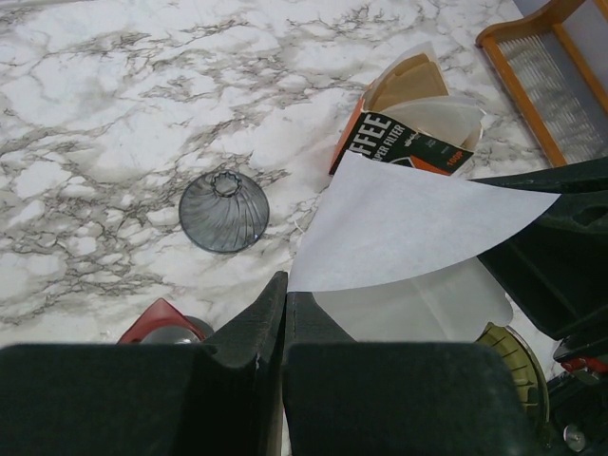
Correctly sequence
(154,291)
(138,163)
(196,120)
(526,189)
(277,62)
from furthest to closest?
(277,62) > (196,120) > (138,163) > (154,291) > (526,189)

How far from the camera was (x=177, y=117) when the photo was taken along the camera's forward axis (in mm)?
487

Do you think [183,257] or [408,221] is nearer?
[408,221]

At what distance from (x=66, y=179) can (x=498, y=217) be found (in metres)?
0.466

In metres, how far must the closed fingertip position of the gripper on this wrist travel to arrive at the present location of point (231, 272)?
0.306

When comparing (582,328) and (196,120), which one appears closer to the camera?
(582,328)

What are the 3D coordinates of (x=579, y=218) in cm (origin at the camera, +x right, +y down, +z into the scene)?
(8.5, -0.4, 11.5)

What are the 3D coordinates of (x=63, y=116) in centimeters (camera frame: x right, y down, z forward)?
(-30.2, -14.4, 45.5)

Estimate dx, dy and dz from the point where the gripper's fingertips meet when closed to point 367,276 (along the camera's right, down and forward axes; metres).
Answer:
(0.027, -0.004, -0.024)

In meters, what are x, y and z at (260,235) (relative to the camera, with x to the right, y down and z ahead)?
(-0.058, 0.003, 0.463)

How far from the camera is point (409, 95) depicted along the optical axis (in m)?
0.385

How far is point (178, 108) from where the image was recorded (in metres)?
0.491

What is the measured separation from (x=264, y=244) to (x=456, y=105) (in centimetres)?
26.3

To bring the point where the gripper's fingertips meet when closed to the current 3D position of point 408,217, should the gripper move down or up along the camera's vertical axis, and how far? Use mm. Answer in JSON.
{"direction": "up", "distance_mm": 25}

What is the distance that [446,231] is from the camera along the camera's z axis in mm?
134

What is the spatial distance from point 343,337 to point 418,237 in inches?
2.49

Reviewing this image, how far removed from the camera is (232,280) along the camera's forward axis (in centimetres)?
43.9

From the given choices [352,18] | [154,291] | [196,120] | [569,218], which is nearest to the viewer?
[569,218]

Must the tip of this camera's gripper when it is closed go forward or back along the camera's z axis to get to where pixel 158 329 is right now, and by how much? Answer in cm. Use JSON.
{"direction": "forward", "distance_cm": 15.9}

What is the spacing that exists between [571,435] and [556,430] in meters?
0.016

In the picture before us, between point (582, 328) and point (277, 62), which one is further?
point (277, 62)

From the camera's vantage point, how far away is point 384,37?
610mm

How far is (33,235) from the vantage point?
0.408 m

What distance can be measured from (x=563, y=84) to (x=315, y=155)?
1.636 feet

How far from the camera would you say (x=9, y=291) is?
38.7cm

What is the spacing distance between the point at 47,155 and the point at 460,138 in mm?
478

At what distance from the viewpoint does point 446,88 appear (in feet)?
1.202
